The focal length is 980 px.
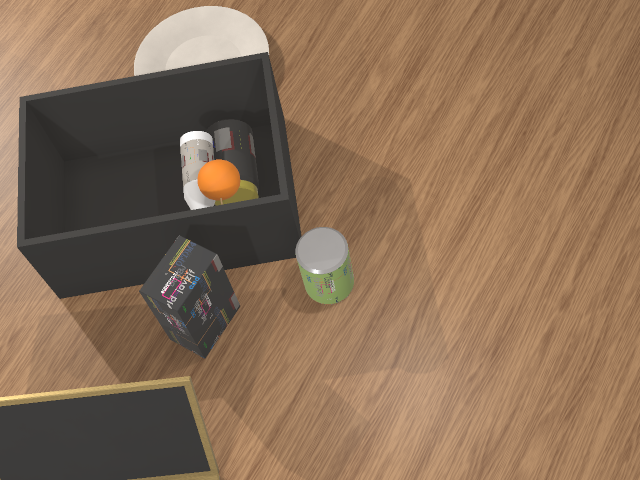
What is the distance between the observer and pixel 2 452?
1284mm

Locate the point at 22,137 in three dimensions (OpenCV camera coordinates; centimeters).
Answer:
(-43.6, -15.0, 143.1)

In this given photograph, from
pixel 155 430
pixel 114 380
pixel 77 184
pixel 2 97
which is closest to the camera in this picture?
pixel 155 430

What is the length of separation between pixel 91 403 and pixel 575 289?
691 millimetres

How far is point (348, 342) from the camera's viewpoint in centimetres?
140.4

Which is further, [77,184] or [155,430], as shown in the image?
[77,184]

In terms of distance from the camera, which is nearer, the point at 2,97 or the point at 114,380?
the point at 114,380

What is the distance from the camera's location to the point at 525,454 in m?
1.30

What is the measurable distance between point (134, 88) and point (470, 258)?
56.4cm

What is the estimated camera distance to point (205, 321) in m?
1.36

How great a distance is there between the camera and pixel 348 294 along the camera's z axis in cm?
143.2

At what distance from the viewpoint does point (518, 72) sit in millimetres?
1594

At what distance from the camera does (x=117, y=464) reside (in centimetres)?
130.4

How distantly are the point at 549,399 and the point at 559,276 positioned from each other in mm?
188

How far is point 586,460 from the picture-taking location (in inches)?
50.70

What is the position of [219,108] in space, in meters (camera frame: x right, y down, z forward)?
(-0.159, -0.208, 1.542)

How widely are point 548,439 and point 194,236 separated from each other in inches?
22.03
